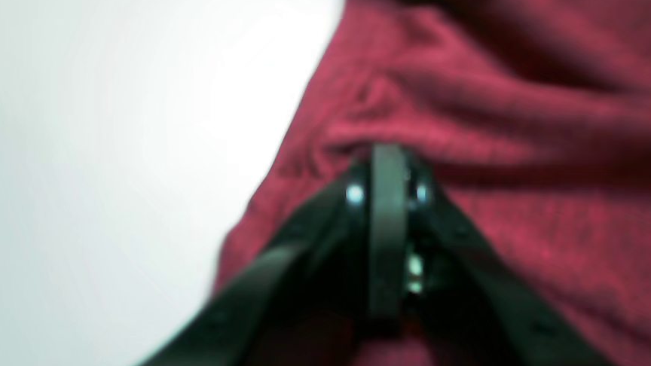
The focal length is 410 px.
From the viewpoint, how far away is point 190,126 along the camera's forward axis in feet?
0.500

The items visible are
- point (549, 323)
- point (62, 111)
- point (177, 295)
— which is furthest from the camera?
point (62, 111)

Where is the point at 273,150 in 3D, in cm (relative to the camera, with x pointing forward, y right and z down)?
(13.5, -1.6, -1.0)

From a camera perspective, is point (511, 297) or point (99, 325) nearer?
point (511, 297)

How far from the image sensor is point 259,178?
5.26 inches

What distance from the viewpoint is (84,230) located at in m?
0.152

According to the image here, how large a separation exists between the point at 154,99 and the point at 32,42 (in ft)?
0.284

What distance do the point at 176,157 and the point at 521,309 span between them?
0.403 feet

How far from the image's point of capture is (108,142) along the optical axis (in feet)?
0.537

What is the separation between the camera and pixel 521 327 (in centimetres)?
5.9

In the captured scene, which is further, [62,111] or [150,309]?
[62,111]

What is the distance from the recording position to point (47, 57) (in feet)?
0.647

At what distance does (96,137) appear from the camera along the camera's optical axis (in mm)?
167

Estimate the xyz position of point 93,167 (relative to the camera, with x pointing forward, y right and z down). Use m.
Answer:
(0.162, -0.083, -0.005)

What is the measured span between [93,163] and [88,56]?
0.179 feet

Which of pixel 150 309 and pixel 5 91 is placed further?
pixel 5 91

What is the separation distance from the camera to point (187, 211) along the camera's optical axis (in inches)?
5.48

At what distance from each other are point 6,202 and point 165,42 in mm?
86

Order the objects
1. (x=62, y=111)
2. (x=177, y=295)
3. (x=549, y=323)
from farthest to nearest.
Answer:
1. (x=62, y=111)
2. (x=177, y=295)
3. (x=549, y=323)

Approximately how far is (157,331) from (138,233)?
0.111ft

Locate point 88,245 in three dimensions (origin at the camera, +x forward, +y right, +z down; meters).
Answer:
(0.149, -0.079, 0.021)

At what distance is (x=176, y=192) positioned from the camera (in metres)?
0.144

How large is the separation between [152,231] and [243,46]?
0.241 ft
